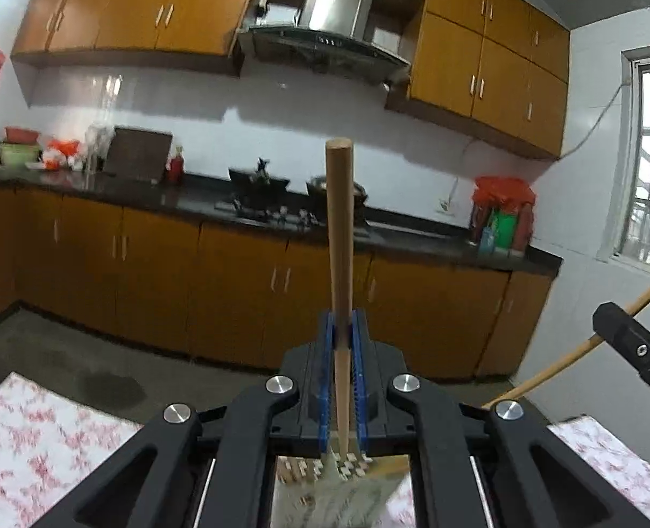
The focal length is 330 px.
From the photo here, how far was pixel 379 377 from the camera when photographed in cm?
8.5

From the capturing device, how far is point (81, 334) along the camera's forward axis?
54.07 inches

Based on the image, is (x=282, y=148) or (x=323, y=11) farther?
(x=282, y=148)

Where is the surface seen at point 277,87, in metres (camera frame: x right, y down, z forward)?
(-0.279, -0.991, 1.680)

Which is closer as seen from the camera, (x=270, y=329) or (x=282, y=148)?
(x=270, y=329)

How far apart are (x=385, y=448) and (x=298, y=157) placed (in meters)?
1.861

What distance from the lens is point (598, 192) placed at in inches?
52.47

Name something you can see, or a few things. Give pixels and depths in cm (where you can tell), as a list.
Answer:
- red-and-white floral cloth [31, 435]
- wooden chopstick [340, 230]
- pale green perforated utensil holder [330, 499]: 26.4 cm

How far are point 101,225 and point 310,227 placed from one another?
37.67 inches

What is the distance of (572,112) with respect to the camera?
1.490 meters

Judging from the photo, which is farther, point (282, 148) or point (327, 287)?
point (282, 148)

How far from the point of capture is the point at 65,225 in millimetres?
1205

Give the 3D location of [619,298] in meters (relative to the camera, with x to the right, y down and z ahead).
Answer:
(1.432, 0.214, 1.148)

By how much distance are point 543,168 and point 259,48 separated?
189.5 cm

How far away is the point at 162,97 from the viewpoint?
160.7 cm

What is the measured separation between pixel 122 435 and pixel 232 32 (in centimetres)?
159.5

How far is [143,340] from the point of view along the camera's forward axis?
142.2cm

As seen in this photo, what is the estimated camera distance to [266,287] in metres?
1.413
